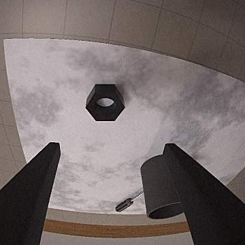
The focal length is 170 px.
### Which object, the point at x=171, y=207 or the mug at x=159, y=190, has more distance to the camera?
point at x=171, y=207

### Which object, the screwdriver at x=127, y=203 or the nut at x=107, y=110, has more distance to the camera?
screwdriver

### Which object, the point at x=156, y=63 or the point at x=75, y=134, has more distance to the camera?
point at x=75, y=134

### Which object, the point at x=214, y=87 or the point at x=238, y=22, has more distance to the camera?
point at x=214, y=87

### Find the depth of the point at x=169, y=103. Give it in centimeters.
21.5

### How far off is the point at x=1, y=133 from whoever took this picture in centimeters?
22.0

